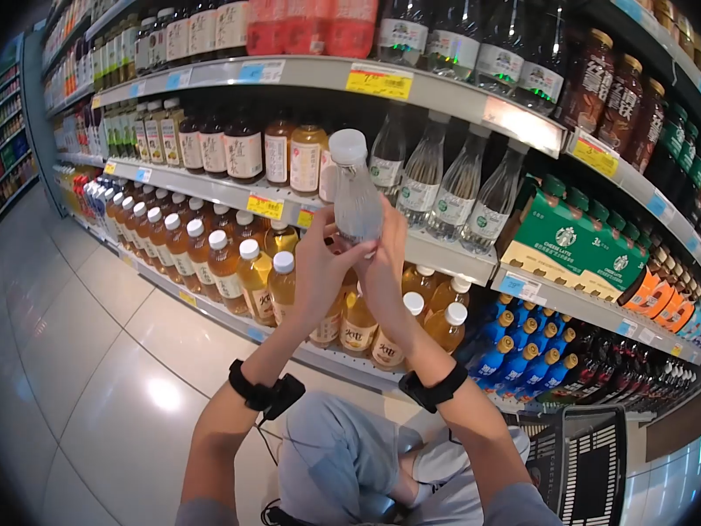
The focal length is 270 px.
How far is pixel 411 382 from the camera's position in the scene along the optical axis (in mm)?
337

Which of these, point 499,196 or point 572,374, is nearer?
point 499,196

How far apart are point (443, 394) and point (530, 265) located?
0.282 m

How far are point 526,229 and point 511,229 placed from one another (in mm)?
46

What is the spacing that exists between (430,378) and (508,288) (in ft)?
0.798

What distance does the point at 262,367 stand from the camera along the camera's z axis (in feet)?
0.894

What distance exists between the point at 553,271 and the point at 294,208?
0.488 metres

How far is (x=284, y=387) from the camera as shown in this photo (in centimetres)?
32.2

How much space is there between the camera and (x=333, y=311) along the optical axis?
541 millimetres

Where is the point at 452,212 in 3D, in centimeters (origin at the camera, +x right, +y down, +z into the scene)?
(15.6, -7.7, 38.9)

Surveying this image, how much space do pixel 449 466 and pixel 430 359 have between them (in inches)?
15.34

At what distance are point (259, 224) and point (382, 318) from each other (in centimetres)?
41.1

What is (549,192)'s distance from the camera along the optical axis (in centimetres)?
31.2

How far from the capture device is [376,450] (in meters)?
0.456

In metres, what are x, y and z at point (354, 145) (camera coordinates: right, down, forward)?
(0.003, -0.102, 0.219)

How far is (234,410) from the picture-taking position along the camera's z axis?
0.813ft

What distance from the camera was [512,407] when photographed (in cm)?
55.9

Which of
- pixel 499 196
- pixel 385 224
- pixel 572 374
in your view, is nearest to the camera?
pixel 385 224

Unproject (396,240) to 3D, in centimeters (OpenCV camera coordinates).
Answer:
(5.5, -2.7, 31.9)

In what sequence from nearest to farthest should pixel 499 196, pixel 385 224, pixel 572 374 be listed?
pixel 385 224 → pixel 499 196 → pixel 572 374

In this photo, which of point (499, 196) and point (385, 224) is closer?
point (385, 224)

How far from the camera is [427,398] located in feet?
1.007
